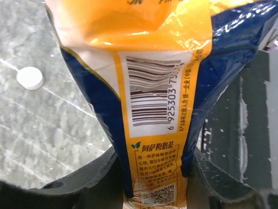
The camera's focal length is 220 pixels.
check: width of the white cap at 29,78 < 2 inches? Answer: Yes
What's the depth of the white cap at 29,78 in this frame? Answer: 31.5 centimetres
